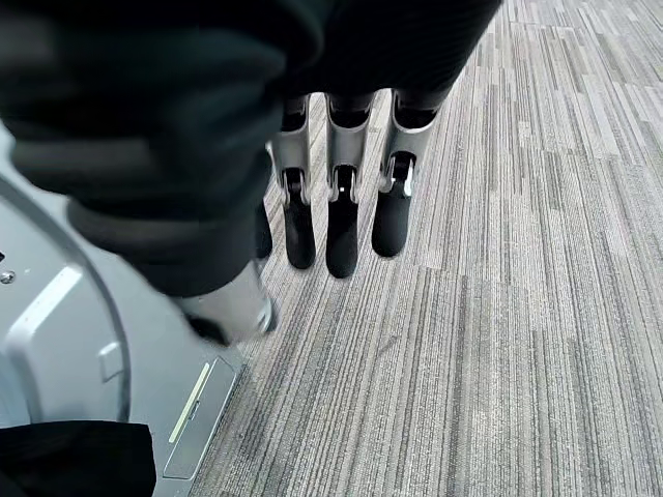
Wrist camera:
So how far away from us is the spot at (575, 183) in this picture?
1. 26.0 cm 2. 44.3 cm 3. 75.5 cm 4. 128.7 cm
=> 3
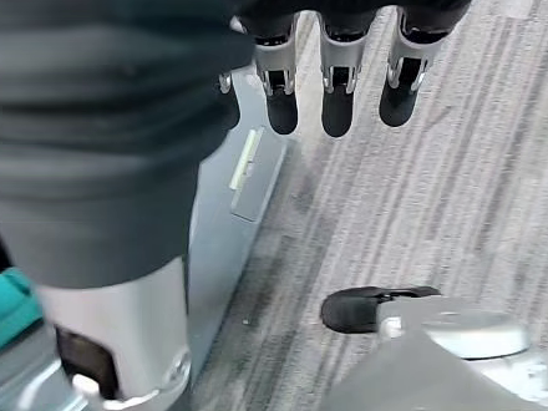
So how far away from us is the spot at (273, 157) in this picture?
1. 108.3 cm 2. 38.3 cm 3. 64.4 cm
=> 3
